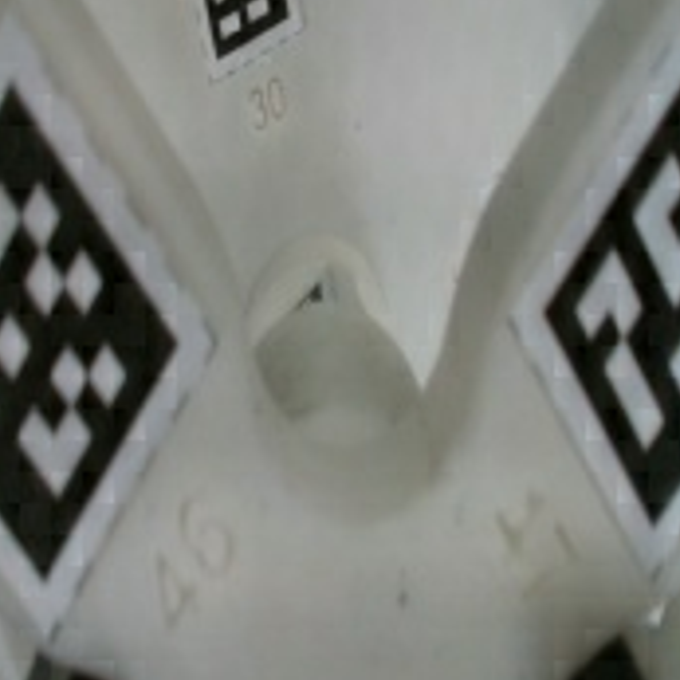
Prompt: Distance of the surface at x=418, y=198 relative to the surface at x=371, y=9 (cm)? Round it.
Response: 3

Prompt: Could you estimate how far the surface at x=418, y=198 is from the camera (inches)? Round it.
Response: 7

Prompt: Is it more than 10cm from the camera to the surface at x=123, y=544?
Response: Nope.

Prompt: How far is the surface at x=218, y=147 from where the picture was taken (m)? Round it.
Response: 0.17

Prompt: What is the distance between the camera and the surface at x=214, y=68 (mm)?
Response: 163

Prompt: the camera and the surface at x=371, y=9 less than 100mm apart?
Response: Nope.

